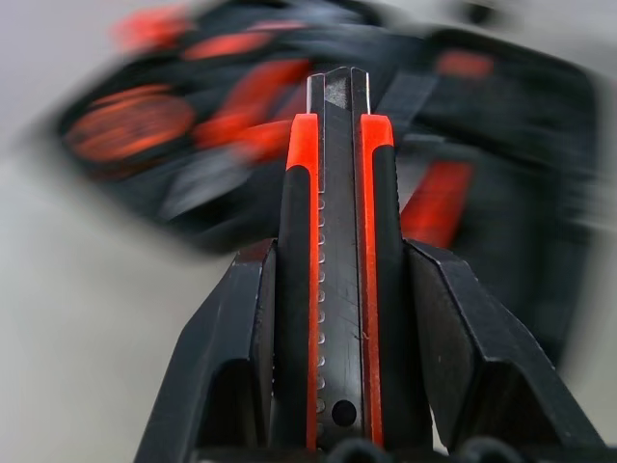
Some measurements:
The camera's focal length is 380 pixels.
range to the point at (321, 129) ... 11cm.
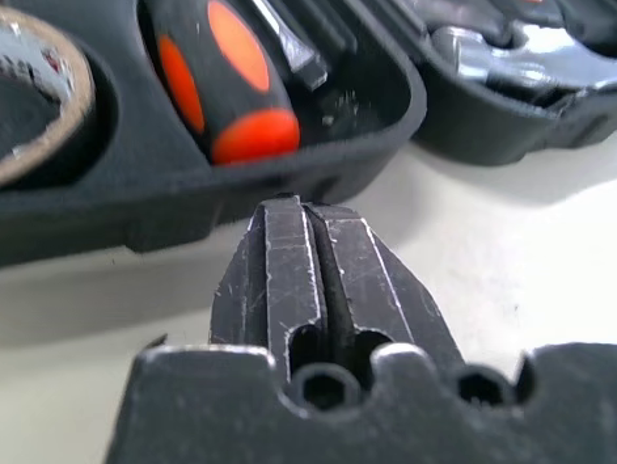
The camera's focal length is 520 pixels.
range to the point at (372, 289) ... 7cm.
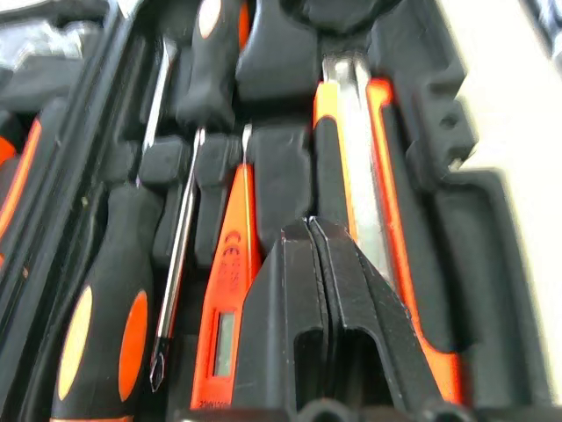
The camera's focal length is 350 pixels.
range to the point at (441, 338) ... 9cm.
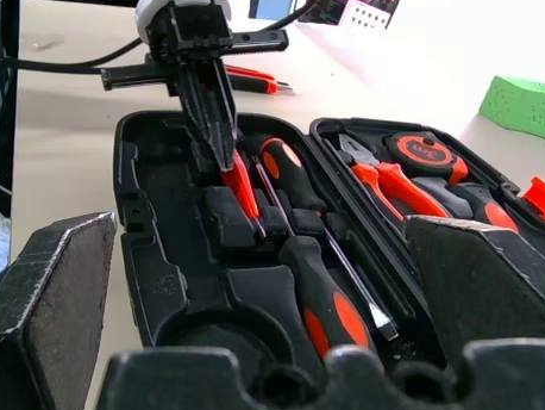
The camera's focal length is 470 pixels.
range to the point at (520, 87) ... 60cm.
